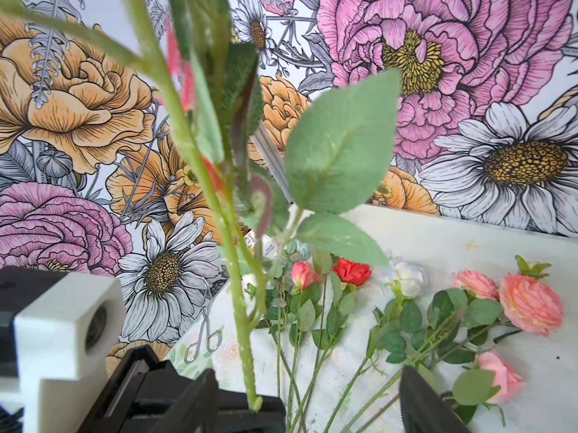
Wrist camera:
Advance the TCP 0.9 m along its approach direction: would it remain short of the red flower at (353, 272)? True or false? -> false
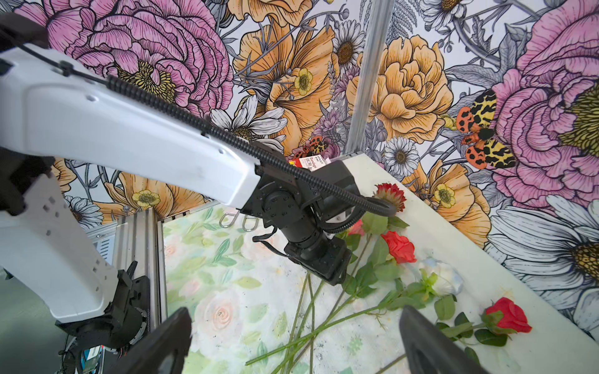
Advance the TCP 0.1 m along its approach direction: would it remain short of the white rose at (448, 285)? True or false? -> true
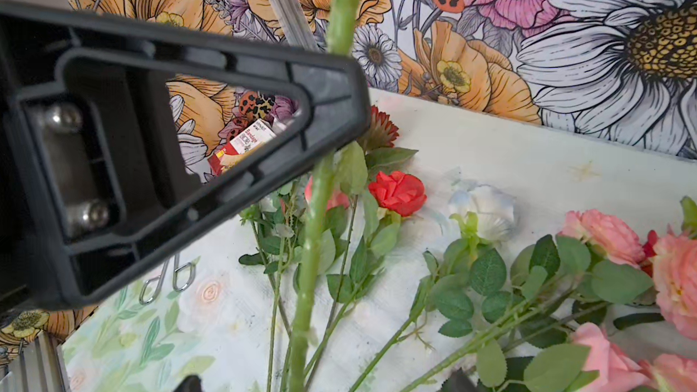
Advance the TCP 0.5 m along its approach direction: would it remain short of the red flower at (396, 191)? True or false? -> false
